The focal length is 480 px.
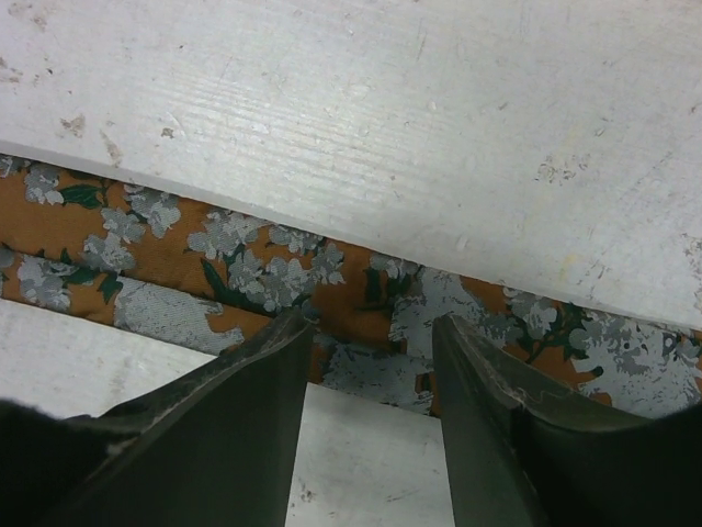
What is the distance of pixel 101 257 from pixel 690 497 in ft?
0.607

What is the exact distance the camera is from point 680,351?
0.562 feet

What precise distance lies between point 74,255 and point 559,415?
0.172 meters

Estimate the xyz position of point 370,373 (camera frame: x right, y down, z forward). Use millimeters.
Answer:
(7, 41, 178)

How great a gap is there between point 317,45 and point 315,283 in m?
0.084

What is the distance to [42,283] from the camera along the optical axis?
0.585 feet

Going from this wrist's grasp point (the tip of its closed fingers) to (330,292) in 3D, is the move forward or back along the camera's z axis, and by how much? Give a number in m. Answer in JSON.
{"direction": "forward", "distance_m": 0.026}

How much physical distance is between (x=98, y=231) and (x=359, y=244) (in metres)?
0.094

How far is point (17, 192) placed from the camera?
0.575 feet

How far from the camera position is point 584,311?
0.173 meters

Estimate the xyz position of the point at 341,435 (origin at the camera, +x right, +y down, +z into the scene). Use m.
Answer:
(-0.003, 0.065, 0.182)

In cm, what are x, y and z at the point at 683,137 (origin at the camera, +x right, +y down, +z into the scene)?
(12.3, -4.6, 16.7)

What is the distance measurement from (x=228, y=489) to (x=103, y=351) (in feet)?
0.427

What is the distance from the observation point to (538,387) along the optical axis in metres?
0.084

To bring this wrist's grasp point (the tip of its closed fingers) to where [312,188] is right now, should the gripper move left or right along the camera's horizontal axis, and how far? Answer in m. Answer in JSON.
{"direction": "left", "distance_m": 0.020}

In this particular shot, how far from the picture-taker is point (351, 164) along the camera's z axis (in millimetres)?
172

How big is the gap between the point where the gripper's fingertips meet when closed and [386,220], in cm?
4.2

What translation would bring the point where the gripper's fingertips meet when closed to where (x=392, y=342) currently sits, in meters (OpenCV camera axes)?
(0.009, 0.011, 0.026)

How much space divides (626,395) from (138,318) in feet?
0.604

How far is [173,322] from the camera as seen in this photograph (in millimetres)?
178

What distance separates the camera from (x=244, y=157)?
173 millimetres

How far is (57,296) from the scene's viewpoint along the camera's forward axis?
179 mm
